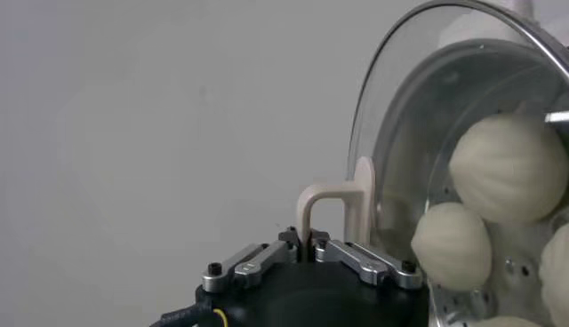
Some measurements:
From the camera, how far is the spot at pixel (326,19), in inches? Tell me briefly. I'd estimate 19.1 inches.
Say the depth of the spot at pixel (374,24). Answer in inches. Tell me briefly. About 19.2 inches.
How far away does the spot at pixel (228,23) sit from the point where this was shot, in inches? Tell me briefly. Roughly 18.9 inches from the viewpoint.
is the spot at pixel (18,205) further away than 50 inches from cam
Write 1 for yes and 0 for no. 0
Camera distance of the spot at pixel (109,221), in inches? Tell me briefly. About 20.4 inches.
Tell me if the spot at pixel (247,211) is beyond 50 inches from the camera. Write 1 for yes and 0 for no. 0
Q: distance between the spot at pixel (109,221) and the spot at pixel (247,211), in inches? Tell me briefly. Roughly 9.8 inches in a straight line.
